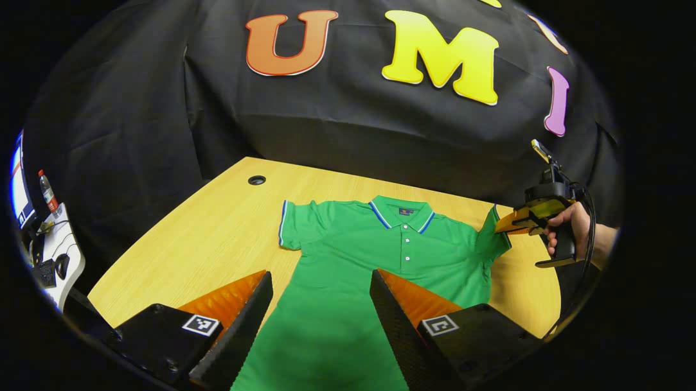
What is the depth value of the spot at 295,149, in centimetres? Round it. roughly 62 centimetres
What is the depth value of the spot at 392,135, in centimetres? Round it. roughly 53 centimetres
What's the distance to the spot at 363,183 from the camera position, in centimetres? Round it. roughly 60 centimetres
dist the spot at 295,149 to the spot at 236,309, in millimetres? roughly 598 millimetres
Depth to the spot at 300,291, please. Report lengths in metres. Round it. roughly 0.28 metres
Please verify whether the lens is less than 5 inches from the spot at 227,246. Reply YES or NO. NO
